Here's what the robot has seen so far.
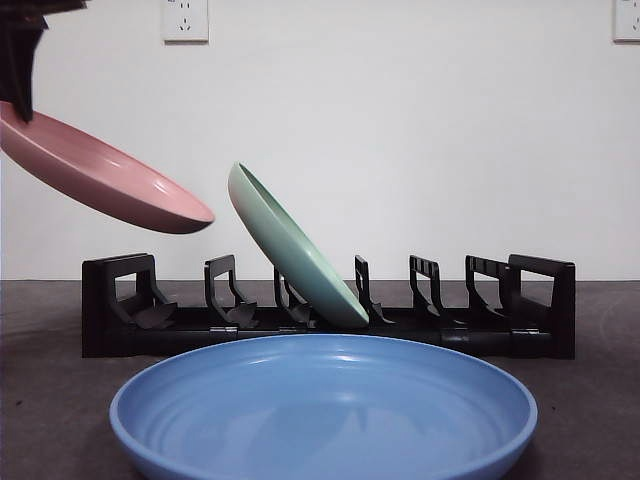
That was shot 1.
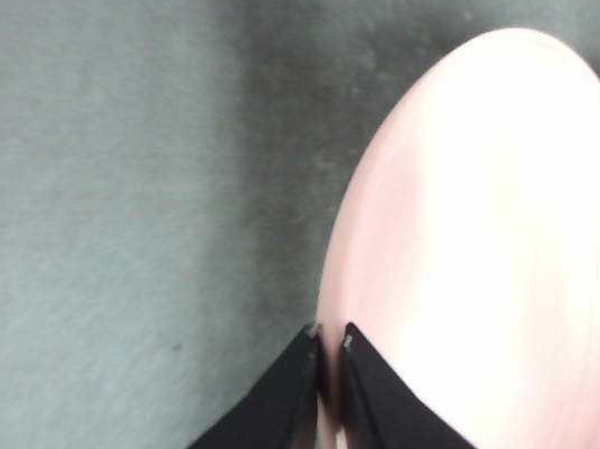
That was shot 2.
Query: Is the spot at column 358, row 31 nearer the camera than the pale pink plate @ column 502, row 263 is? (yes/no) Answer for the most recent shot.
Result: no
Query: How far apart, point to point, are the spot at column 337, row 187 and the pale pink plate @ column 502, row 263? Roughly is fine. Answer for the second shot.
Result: 15 centimetres
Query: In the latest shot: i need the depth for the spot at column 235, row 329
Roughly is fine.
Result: 32 centimetres
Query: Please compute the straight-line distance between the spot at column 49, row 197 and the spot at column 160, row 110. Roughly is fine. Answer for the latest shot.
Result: 8 centimetres
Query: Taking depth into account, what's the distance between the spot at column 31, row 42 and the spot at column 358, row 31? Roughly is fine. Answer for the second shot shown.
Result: 20 centimetres
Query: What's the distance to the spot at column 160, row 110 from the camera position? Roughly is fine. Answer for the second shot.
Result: 33 centimetres
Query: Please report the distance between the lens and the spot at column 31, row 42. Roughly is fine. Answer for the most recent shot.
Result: 32 centimetres
